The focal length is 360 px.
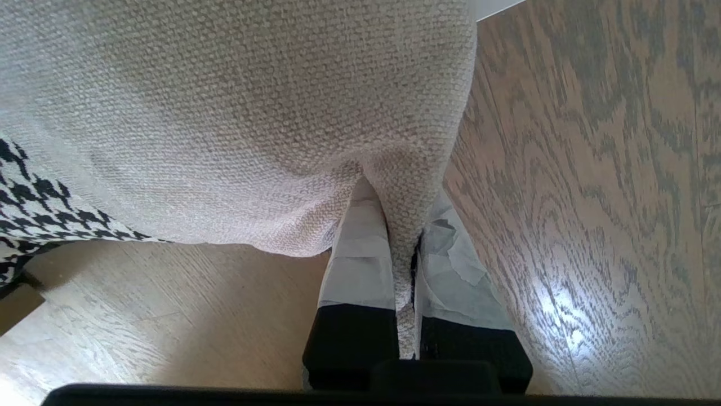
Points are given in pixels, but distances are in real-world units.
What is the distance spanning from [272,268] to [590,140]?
1.174ft

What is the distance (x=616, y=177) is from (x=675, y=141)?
0.143 feet

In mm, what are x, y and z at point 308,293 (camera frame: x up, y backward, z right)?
(-114, -461, -63)

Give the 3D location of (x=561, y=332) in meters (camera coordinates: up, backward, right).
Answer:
(-0.145, -0.401, 0.227)

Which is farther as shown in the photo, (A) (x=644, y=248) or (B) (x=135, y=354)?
(B) (x=135, y=354)

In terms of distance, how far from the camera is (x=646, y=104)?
0.831 feet

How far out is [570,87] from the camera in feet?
0.855

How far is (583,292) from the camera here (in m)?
0.363

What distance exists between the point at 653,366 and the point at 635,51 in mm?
351

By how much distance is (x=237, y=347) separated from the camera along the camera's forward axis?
0.576 m

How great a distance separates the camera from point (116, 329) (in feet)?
2.098

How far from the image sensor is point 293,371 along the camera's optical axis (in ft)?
1.860

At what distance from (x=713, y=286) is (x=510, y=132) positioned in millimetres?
240

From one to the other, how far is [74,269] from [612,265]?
711 mm

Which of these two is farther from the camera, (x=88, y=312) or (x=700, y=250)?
(x=88, y=312)

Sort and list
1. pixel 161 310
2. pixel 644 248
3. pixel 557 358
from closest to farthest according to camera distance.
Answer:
pixel 644 248, pixel 557 358, pixel 161 310

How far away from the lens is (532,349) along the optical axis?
1.405 ft

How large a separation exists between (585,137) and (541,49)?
78 millimetres

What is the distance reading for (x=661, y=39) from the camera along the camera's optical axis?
230 mm

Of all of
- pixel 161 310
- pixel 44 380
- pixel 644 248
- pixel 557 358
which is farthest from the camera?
pixel 44 380

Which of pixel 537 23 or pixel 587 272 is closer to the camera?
pixel 537 23

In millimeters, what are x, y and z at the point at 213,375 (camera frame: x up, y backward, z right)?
(-311, -653, -260)

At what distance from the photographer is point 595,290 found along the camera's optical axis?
0.358m
